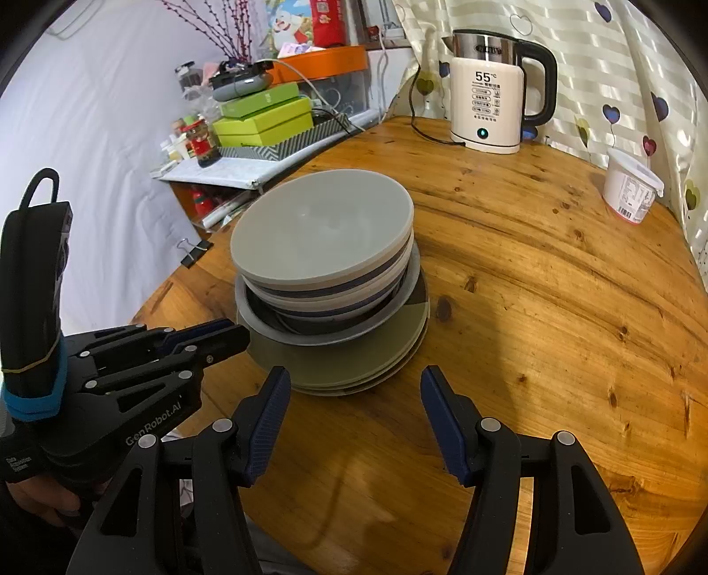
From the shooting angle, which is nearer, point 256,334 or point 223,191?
point 256,334

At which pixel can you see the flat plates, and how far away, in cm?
[345, 367], 16.5 cm

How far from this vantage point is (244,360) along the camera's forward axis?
0.216 metres

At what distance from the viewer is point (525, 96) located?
0.307 m

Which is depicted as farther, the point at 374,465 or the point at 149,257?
the point at 149,257

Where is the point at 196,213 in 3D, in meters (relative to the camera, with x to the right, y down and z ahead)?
(-0.653, -0.361, 0.957)

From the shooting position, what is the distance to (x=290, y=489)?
14.7cm

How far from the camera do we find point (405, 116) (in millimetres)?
577

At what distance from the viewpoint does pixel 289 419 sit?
180 millimetres

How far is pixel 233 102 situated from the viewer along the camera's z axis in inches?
17.20

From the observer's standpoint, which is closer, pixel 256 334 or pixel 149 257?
pixel 256 334

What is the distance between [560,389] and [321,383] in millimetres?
177

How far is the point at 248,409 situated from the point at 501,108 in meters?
0.520

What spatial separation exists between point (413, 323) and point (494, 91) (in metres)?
0.427

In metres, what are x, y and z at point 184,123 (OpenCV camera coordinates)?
(-0.612, -0.641, 0.688)

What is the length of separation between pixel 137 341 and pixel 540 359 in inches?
11.11

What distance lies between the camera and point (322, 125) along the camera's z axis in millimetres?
514

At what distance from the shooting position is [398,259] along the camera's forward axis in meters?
0.138
